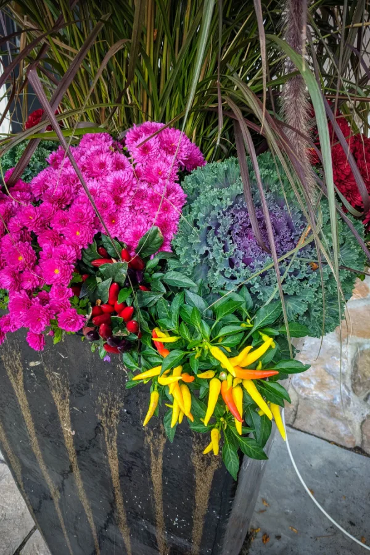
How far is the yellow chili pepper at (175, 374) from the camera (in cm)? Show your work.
Edges: (179, 365), (172, 394)
Real size ~ 4.2 cm
Size in pixels = sqrt((179 - 172)**2 + (394 - 365)**2) = 30 px
Focal length ~ 420 px
Distance from the camera = focal length * real size / size in pixels = 420 * 4.2 / 30 = 58.8 cm
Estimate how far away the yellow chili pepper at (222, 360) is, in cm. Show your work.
Edges: (209, 346), (235, 376)
Real size ~ 5.2 cm
Size in pixels = sqrt((235 - 209)**2 + (376 - 346)**2) = 40 px
Distance from the camera = focal length * real size / size in pixels = 420 * 5.2 / 40 = 54.6 cm
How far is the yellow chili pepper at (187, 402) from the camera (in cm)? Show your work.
Edges: (185, 384), (190, 420)
Real size ~ 5.0 cm
Size in pixels = sqrt((190 - 185)**2 + (420 - 384)**2) = 36 px
Distance from the camera = focal length * real size / size in pixels = 420 * 5.0 / 36 = 58.3 cm
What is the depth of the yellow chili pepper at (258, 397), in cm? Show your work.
Edges: (245, 380), (271, 419)
Real size ~ 6.3 cm
Size in pixels = sqrt((271 - 245)**2 + (419 - 380)**2) = 47 px
Distance from the camera = focal length * real size / size in pixels = 420 * 6.3 / 47 = 56.3 cm
